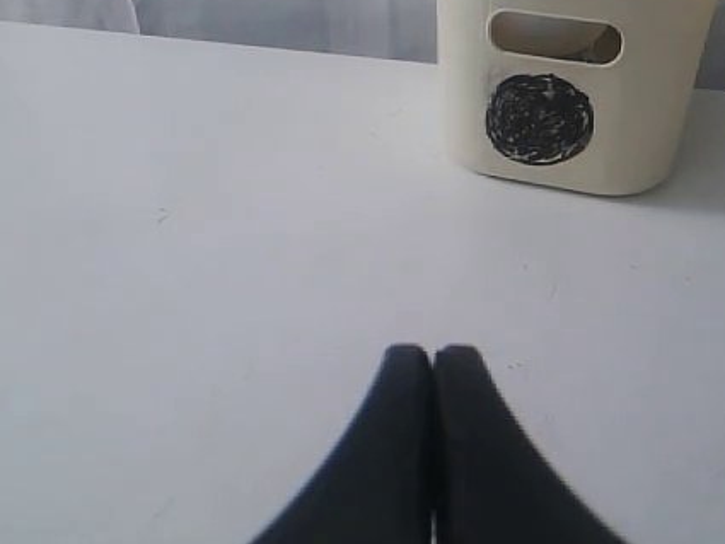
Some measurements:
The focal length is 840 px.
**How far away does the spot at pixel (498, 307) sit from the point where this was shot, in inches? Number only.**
18.8

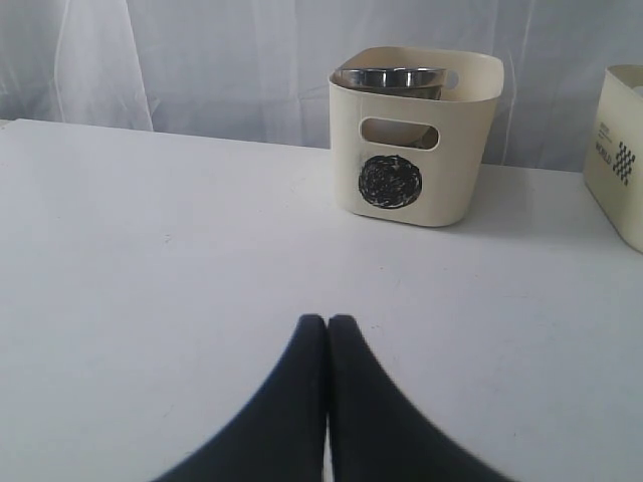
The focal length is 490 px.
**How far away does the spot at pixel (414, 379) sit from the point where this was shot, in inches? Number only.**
14.8

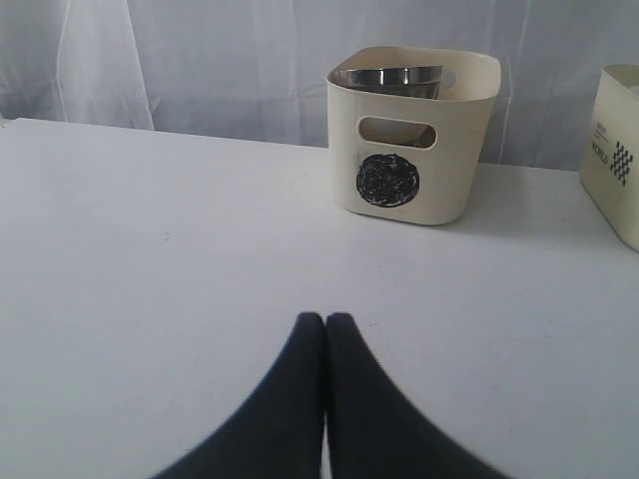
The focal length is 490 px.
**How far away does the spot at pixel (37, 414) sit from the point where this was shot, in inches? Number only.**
12.3

